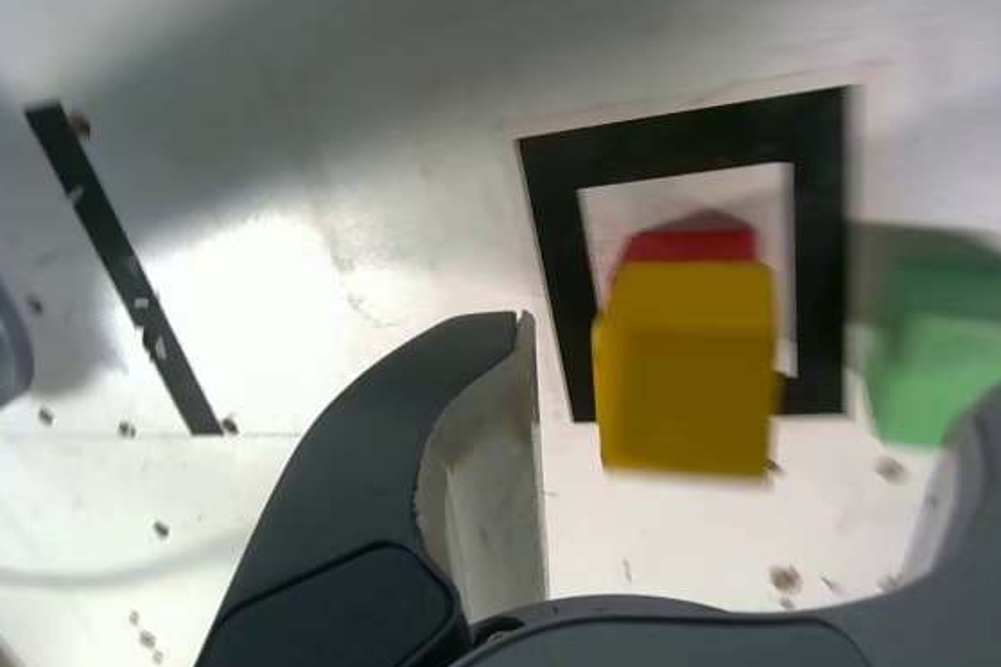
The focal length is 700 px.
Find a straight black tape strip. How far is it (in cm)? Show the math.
Location: (124, 269)
Edge pixels: (41, 106), (209, 435)
Span in pixels = √((209 − 41)² + (435 − 106)²) = 369 px
Actual span ≈ 14.8 cm
Depth = focal length × actual span ÷ span in pixels = 700 × 14.8 ÷ 369 = 28.1 cm
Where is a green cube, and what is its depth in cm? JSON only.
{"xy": [944, 329], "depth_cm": 17.5}
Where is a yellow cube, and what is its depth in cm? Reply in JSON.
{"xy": [689, 366], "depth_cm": 16.2}
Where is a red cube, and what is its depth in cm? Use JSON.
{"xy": [689, 242], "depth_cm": 21.3}
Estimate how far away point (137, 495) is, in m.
0.37
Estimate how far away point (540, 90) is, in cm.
20.9
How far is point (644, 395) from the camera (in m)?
0.17
